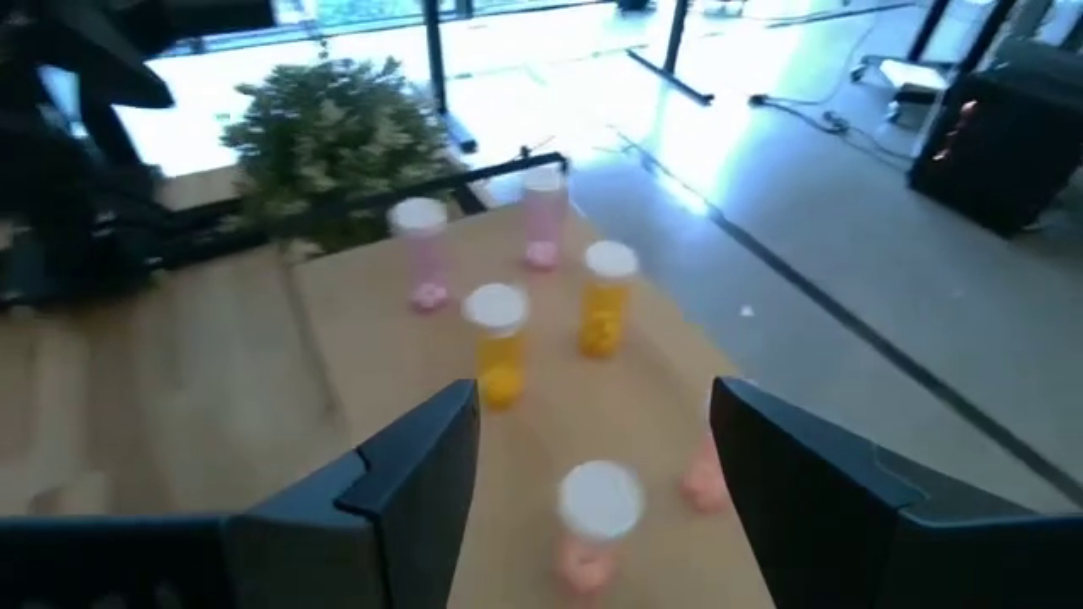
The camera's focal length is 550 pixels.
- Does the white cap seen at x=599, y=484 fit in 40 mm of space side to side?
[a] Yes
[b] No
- [a] Yes
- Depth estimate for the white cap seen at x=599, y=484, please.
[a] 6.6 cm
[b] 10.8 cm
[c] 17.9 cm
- [c] 17.9 cm
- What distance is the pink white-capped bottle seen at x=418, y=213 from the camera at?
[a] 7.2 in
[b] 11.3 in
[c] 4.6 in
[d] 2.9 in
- [b] 11.3 in
